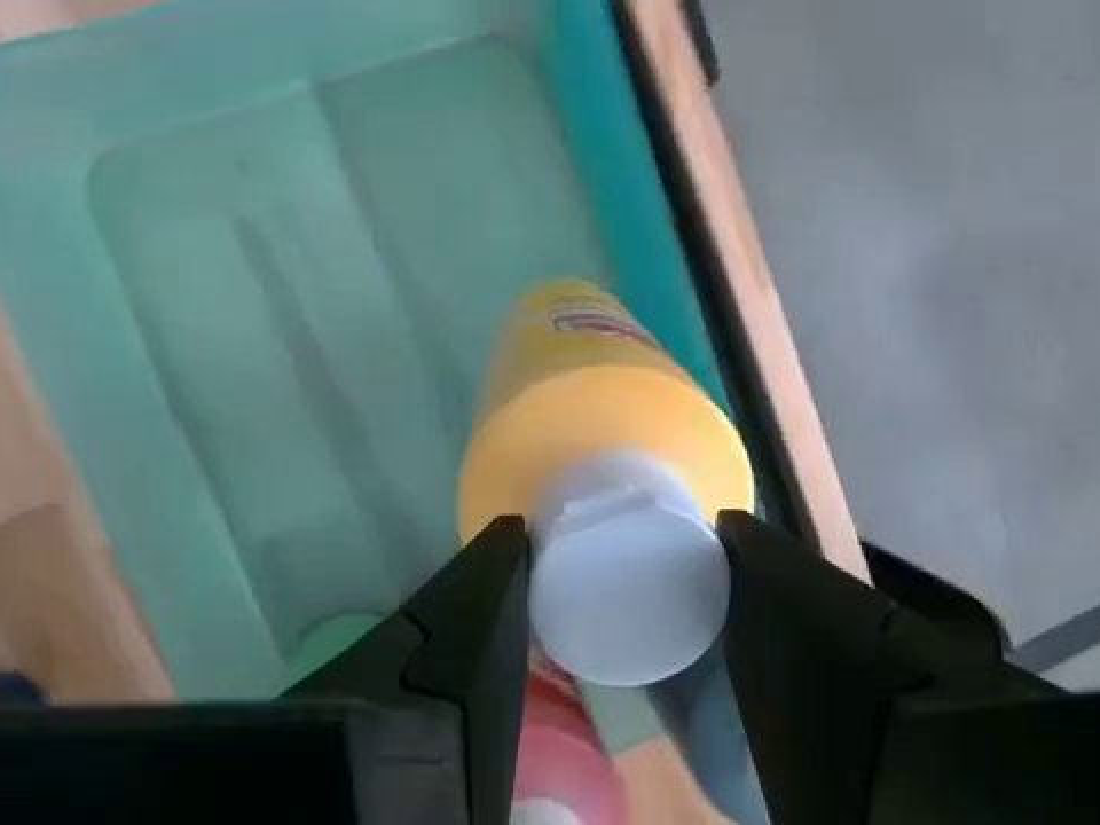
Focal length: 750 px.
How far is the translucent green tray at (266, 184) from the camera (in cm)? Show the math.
True size ≈ 23.1 cm
Edges: (51, 406), (640, 125)
Size in the image = √((640 - 51)² + (406 - 125)²) = 653 px
Depth = focal length · true size / size in the image = 750 · 23.1 / 653 = 26.5 cm
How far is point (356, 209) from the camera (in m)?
0.273
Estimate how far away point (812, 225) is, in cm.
119.4
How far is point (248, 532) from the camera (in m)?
0.278
